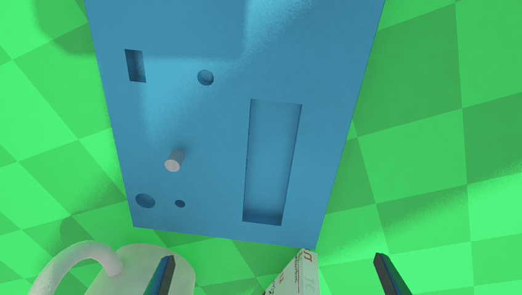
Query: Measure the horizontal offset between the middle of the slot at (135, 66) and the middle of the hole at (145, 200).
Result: 8.0 centimetres
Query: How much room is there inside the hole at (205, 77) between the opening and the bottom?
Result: 0.6 centimetres
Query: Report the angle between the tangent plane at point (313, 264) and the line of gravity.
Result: 0 degrees
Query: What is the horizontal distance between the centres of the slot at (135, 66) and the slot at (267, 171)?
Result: 7.8 centimetres
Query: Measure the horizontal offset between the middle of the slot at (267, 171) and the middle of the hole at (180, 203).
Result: 5.7 centimetres
